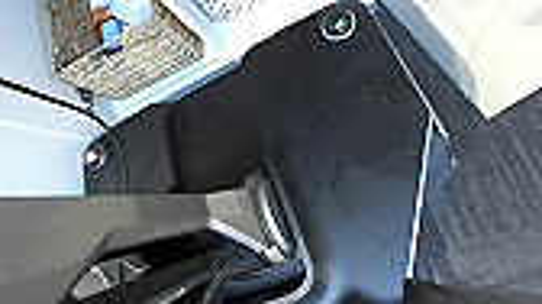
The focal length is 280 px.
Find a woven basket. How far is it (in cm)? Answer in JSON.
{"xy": [159, 46], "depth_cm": 67.1}
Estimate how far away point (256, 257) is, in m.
0.351
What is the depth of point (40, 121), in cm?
63.4
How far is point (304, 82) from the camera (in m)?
0.463
